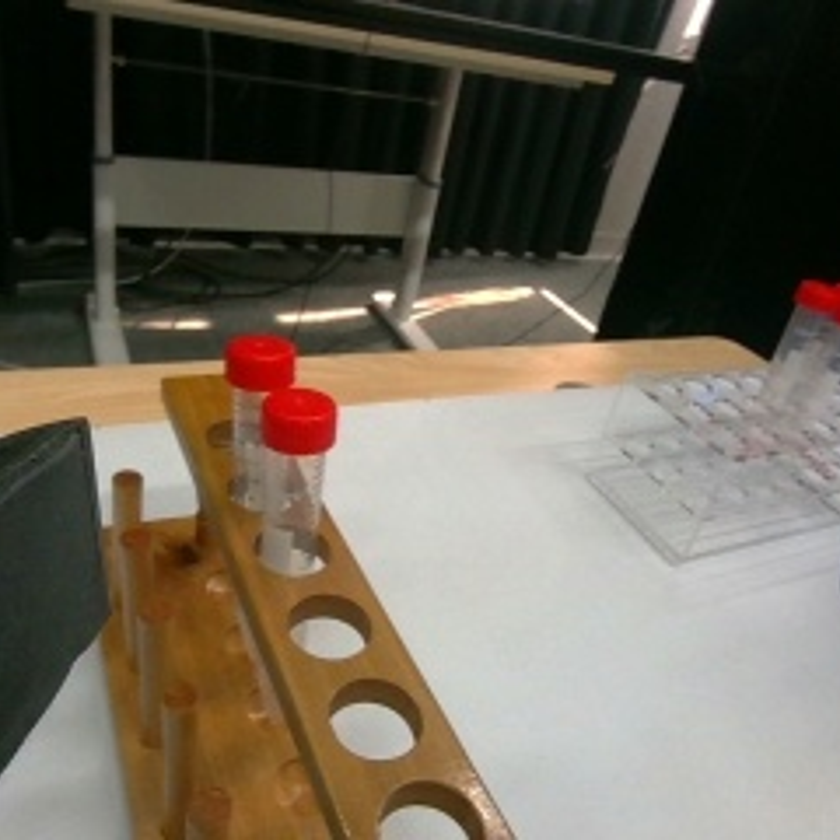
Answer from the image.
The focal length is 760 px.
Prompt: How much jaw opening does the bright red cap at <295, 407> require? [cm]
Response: 1.9 cm.

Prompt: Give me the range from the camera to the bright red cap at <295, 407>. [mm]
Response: 205 mm.

